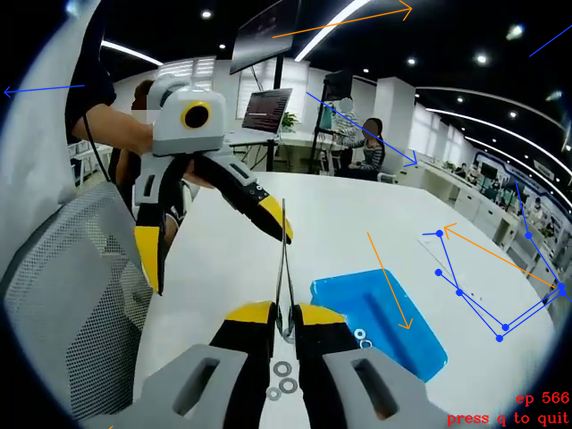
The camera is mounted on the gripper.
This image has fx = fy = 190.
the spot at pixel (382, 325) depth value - 0.20 m
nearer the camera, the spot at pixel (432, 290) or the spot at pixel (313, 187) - the spot at pixel (432, 290)
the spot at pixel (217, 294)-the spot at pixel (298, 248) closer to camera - the spot at pixel (217, 294)
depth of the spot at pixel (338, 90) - 1.48 m
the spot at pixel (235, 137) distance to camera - 0.76 m
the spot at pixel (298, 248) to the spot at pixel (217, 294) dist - 0.17 m
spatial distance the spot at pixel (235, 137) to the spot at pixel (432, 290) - 0.87 m
